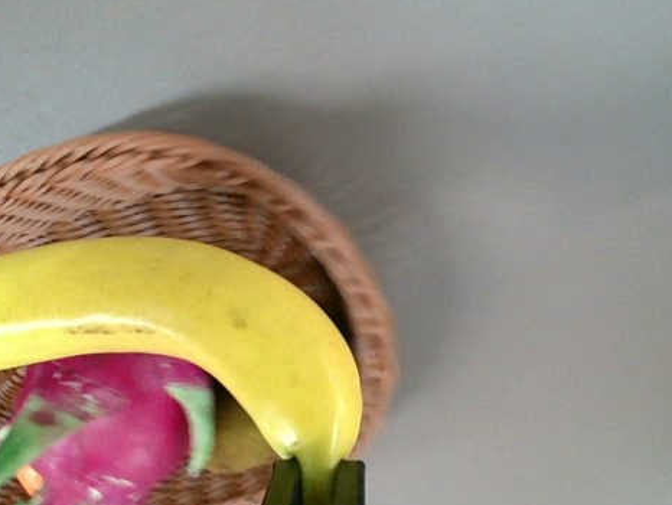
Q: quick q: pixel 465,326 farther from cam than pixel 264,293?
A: yes
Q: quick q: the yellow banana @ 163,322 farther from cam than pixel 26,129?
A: no
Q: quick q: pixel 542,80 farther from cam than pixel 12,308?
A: yes
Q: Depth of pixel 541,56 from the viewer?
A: around 293mm
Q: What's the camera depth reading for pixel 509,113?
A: around 305mm
